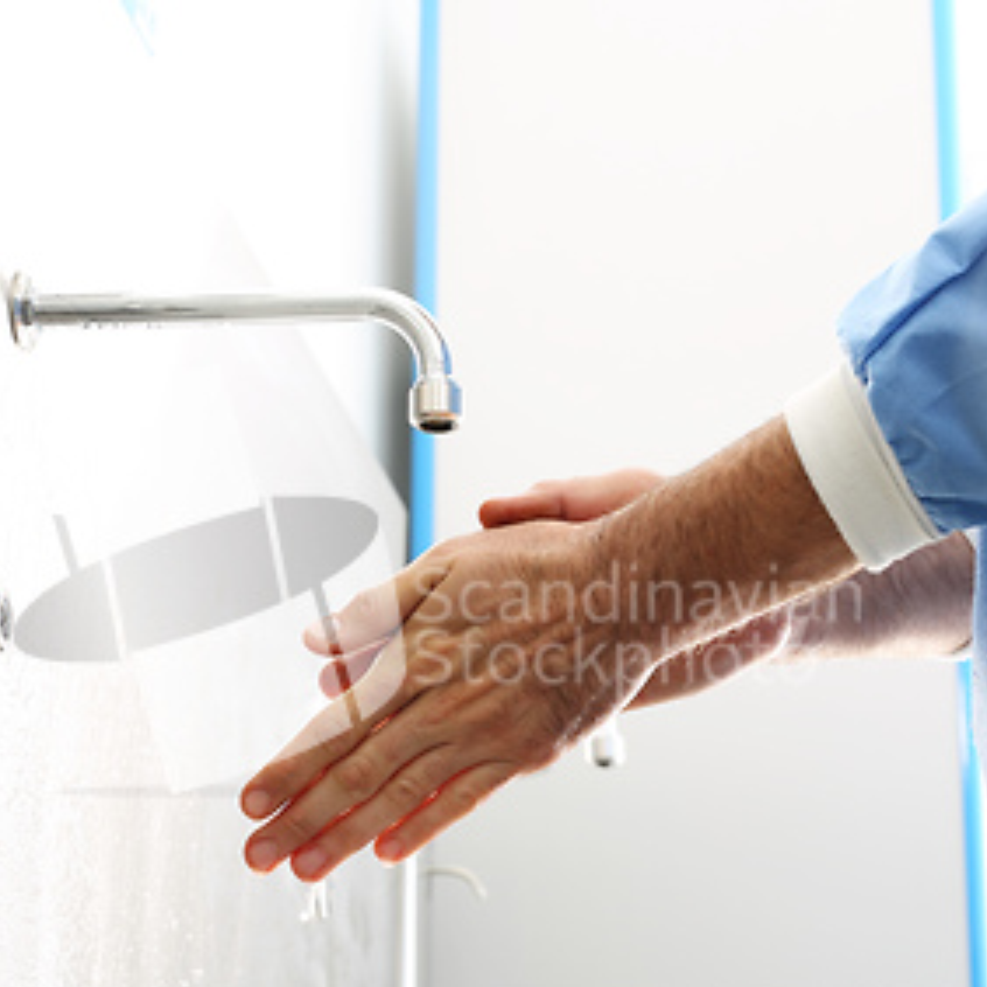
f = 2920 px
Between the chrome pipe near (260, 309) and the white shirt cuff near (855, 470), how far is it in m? 0.35 m
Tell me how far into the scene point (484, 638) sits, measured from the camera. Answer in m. 1.25 m
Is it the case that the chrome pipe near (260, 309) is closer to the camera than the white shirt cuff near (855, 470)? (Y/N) N
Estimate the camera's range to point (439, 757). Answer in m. 1.25 m
